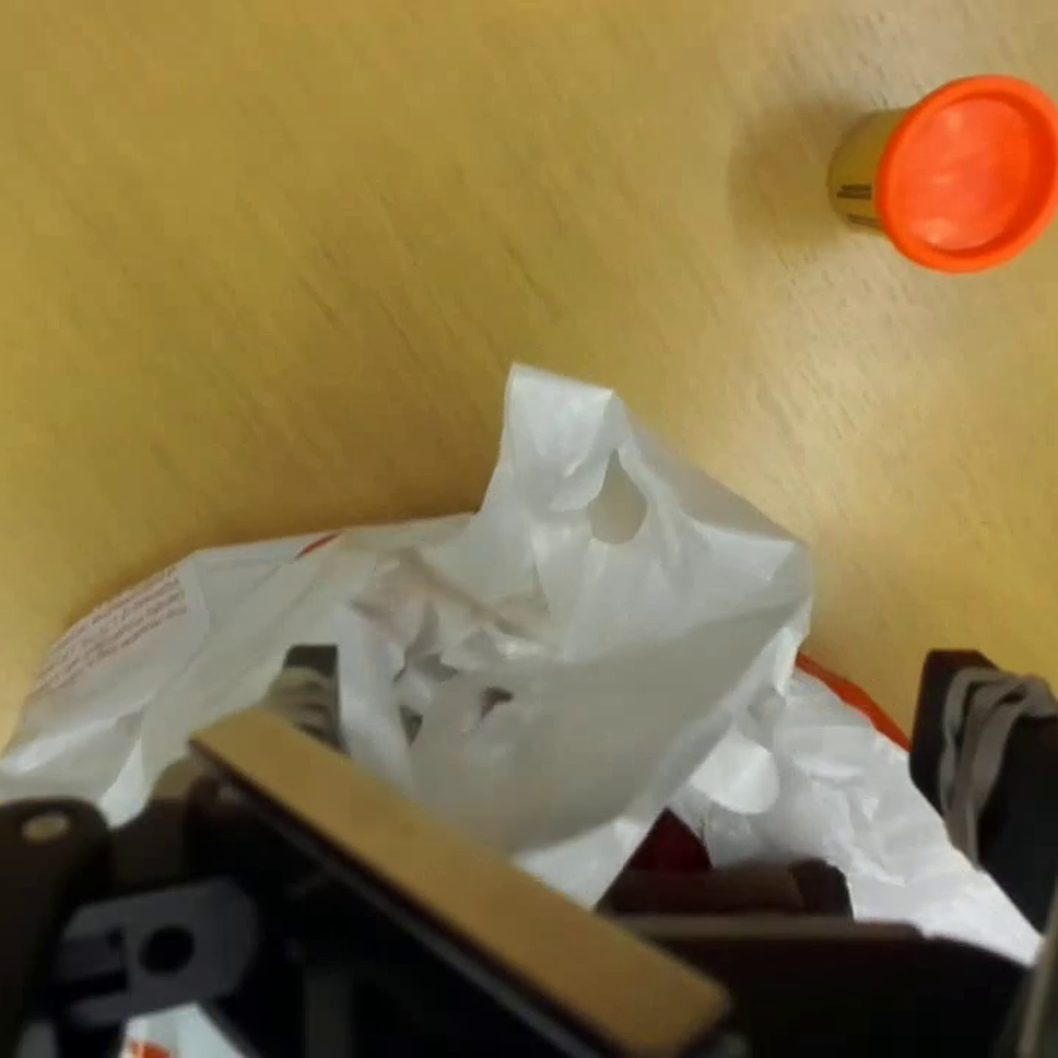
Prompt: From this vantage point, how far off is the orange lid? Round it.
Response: 30 centimeters.

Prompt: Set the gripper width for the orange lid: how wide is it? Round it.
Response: 5 centimeters.

